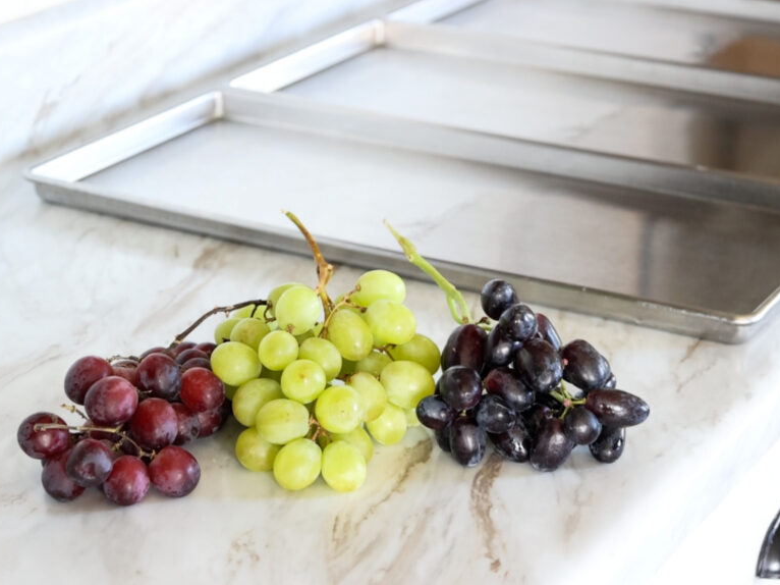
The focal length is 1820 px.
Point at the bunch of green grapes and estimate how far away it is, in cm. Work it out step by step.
Position in the image: (324, 378)
Edge pixels: (236, 445), (413, 316)
Size in pixels = sqrt((413 - 236)**2 + (445 - 316)**2) = 219 px
True size ~ 9.6 cm
Distance from the camera = focal length * true size / size in pixels = 1820 * 9.6 / 219 = 79.8 cm
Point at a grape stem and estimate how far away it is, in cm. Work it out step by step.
Position in the image: (320, 264)
Edge pixels: (292, 213), (330, 316)
Size in pixels = sqrt((330 - 292)**2 + (316 - 213)**2) = 110 px
True size ~ 4.9 cm
Distance from the camera = focal length * true size / size in pixels = 1820 * 4.9 / 110 = 81.1 cm
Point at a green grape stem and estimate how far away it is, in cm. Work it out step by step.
Position in the image: (436, 276)
Edge pixels: (386, 221), (471, 321)
Size in pixels = sqrt((471 - 386)**2 + (321 - 221)**2) = 131 px
True size ~ 6.1 cm
Distance from the camera = focal length * true size / size in pixels = 1820 * 6.1 / 131 = 84.7 cm
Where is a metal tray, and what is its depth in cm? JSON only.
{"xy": [464, 208], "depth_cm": 111.6}
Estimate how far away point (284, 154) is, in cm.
120.1
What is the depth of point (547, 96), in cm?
137.1
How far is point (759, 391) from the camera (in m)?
0.880
